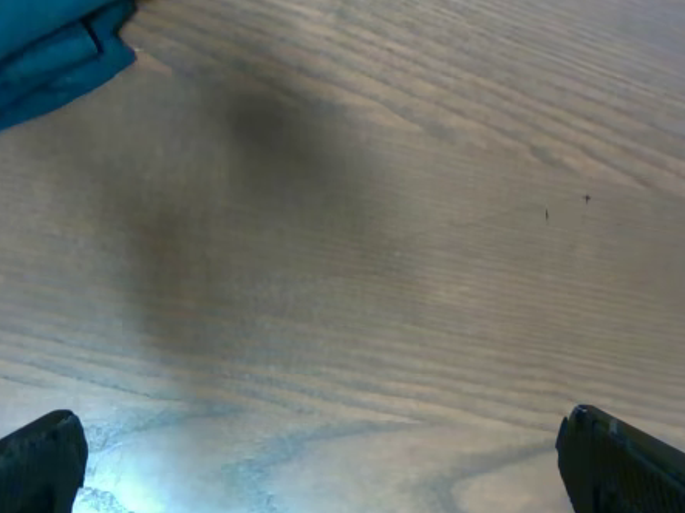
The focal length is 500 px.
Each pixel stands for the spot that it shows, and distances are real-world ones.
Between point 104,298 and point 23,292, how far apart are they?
3.8 centimetres

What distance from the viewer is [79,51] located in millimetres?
247

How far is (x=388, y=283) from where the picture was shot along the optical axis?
30.4 cm

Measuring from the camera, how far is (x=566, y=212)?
353 millimetres

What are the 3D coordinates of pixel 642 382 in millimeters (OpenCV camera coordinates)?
(204, 86, 347)

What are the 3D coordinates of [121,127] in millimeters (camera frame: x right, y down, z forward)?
(-122, -71, 272)

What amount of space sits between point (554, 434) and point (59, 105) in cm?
35.0

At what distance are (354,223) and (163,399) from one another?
145mm

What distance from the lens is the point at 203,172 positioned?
28.2 cm

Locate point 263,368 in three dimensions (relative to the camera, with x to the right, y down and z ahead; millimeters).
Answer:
(-43, 61, 273)

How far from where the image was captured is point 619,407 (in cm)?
33.8

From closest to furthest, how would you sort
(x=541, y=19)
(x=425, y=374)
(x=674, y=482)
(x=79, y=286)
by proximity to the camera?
(x=674, y=482) → (x=79, y=286) → (x=425, y=374) → (x=541, y=19)

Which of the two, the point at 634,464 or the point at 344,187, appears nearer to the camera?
the point at 634,464

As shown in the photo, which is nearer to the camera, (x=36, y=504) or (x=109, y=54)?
(x=36, y=504)

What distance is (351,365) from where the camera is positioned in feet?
0.95

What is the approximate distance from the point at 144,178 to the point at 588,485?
9.91 inches

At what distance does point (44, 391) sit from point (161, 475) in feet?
0.23

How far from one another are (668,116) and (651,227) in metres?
0.10

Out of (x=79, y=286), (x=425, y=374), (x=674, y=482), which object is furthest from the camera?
(x=425, y=374)

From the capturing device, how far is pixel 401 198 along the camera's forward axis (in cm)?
31.6

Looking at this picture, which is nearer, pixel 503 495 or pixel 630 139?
pixel 503 495

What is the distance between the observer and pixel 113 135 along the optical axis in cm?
27.0

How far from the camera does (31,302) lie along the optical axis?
24.4 cm
